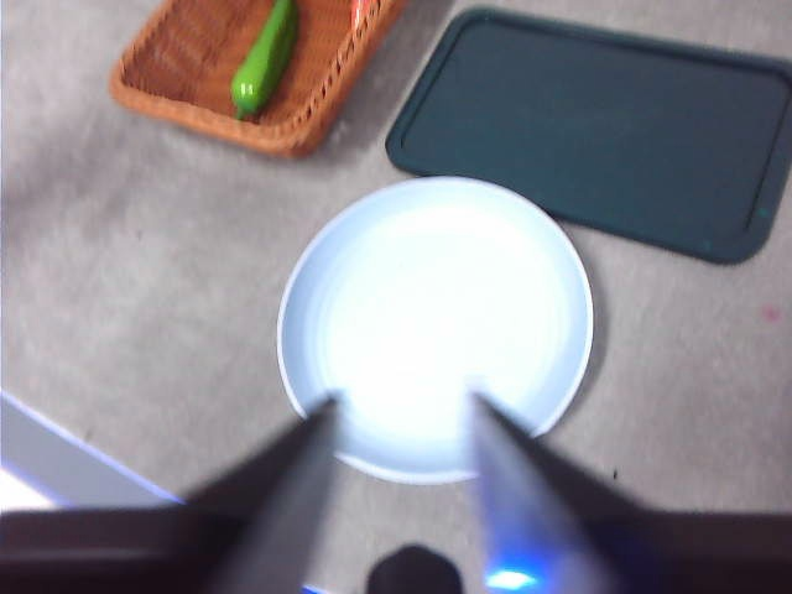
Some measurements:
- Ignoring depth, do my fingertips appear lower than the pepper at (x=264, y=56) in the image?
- Yes
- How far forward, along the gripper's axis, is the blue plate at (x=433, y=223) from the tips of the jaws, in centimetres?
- Approximately 27.7 cm
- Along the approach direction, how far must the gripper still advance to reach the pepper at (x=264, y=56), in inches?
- Approximately 14.4 in
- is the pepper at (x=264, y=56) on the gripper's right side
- No
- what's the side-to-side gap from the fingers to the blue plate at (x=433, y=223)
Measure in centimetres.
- 2.1 cm right
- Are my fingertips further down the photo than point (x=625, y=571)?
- No
